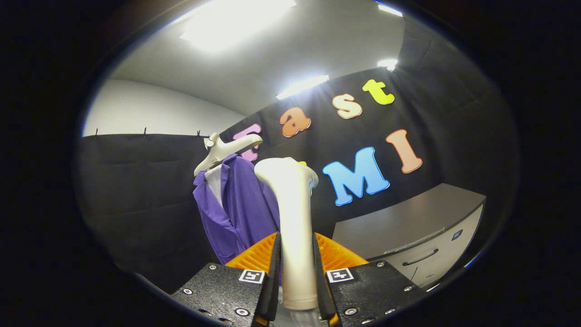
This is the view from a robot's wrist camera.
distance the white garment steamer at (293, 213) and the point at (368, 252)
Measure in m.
My estimate is 0.317 m.
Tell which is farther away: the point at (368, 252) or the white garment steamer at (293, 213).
The farther one is the point at (368, 252).
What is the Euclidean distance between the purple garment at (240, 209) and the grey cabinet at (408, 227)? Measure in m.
~0.493 m
